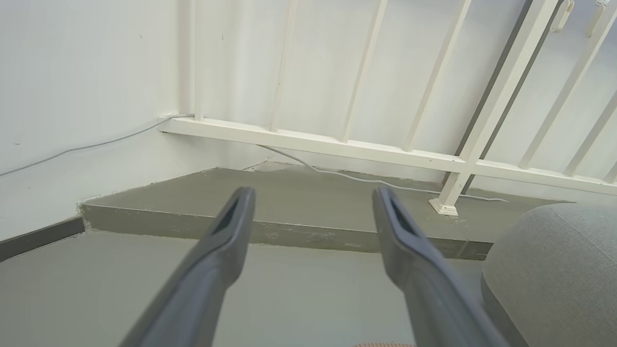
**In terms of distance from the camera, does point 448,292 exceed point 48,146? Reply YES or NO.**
NO

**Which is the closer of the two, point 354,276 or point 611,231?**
point 611,231

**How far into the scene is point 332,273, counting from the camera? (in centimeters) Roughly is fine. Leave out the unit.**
73

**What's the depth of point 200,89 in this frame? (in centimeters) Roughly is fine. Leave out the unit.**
71

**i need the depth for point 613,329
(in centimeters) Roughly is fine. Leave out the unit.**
41

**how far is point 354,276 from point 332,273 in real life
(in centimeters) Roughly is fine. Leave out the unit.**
6

